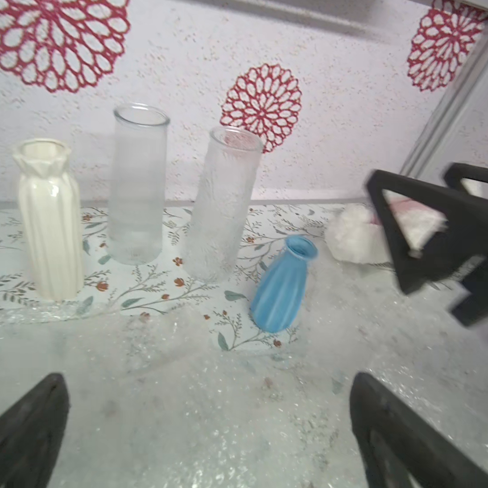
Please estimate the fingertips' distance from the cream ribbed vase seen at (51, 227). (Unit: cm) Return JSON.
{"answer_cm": 26.5}

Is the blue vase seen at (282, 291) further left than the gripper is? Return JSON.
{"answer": false}

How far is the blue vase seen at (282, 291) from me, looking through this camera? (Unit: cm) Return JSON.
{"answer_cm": 35.6}

